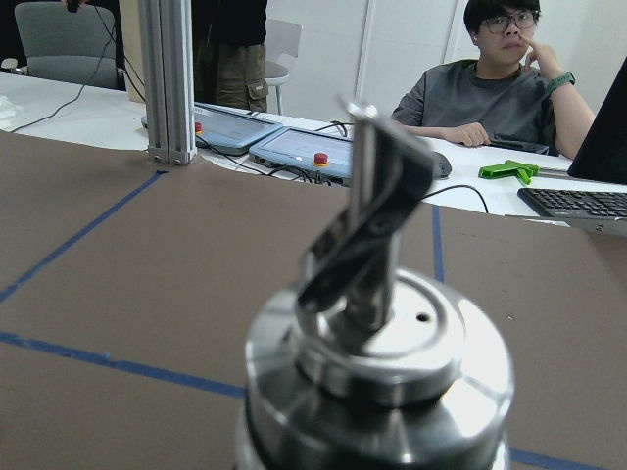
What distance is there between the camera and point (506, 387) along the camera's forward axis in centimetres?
15.6

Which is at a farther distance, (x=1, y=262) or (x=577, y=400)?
(x=1, y=262)

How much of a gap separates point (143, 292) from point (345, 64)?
2.219 meters

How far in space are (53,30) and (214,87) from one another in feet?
3.796

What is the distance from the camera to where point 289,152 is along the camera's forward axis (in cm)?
100.3

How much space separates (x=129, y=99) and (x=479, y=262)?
118.1cm

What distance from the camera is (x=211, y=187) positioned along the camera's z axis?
25.26 inches

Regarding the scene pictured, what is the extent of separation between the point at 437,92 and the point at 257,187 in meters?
1.009

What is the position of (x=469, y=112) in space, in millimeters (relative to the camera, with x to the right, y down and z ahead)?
(472, -370, 1380)

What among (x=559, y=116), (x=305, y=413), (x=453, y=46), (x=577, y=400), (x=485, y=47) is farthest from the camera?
(x=453, y=46)

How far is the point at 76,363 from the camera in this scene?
0.349m

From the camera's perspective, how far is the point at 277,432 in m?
0.148

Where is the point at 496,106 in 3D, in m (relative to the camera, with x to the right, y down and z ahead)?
(0.543, -0.381, 1.355)

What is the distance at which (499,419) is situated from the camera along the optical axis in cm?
14.8

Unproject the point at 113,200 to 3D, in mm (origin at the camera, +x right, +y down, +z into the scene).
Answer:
(-259, -43, 581)

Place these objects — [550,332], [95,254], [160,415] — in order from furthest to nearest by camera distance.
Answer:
[95,254] > [550,332] > [160,415]

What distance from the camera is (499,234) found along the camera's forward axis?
0.606 metres

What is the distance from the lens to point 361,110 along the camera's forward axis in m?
0.129

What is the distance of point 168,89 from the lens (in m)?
0.629

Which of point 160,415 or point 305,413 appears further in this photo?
point 160,415

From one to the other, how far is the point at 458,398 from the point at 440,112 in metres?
1.397

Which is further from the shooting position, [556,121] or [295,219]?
[556,121]

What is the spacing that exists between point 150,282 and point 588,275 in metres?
0.494
